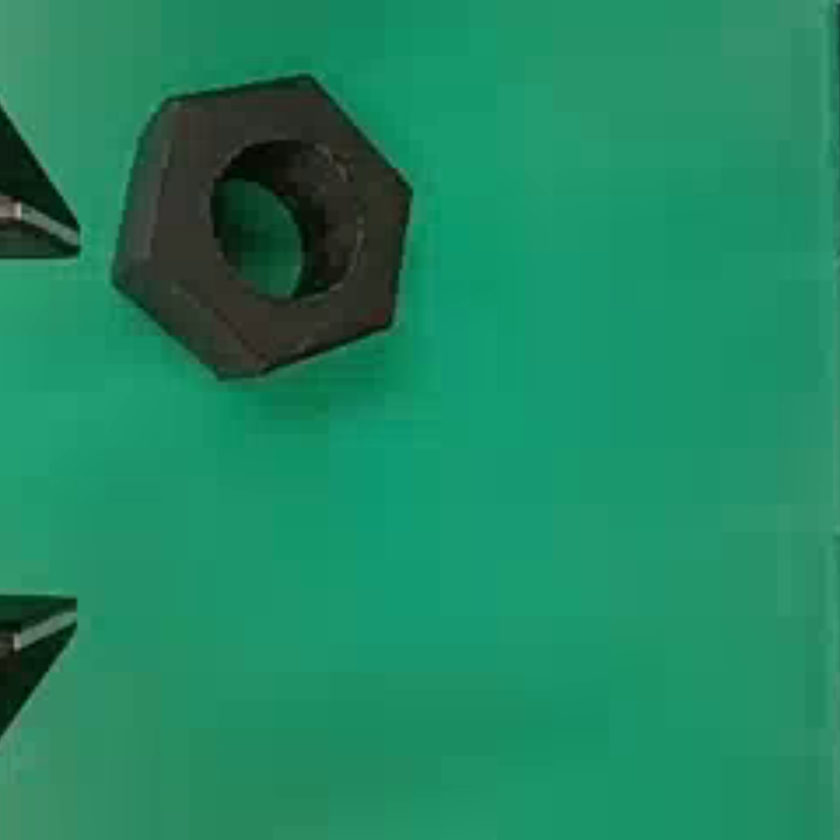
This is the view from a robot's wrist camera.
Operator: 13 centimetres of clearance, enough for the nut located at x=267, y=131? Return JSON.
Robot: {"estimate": true}
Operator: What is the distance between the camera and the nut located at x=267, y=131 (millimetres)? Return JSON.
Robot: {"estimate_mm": 232}
